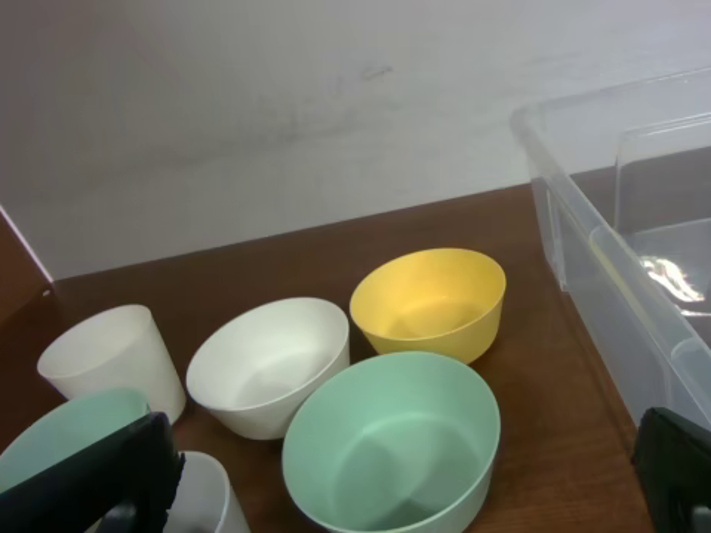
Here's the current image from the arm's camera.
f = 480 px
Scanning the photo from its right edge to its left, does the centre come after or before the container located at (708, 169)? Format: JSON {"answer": "after"}
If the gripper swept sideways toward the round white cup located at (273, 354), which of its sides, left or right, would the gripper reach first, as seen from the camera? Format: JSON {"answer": "right"}
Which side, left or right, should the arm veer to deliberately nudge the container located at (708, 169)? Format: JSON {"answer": "right"}
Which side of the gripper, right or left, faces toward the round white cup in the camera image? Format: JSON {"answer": "left"}
